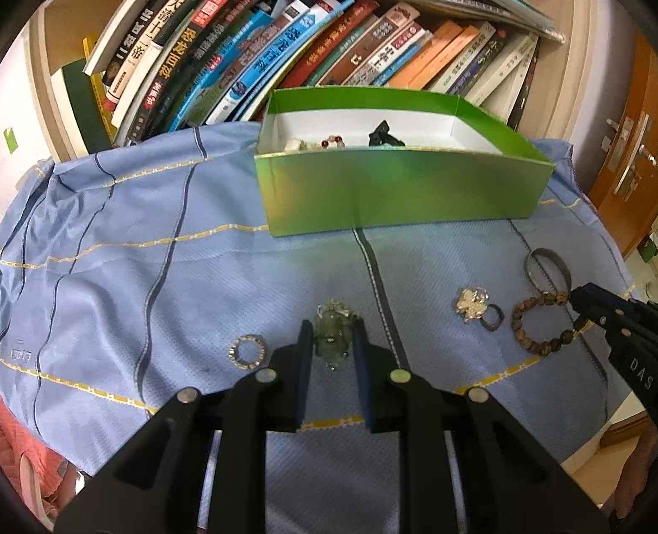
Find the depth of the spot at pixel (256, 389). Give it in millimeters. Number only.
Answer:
69
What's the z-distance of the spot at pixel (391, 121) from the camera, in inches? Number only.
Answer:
12.7
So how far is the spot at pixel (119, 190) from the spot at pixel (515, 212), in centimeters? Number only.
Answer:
50.6
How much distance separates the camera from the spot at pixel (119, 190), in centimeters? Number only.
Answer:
27.2
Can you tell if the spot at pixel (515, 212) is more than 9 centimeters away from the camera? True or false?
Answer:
true
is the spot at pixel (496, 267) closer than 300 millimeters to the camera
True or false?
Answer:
true
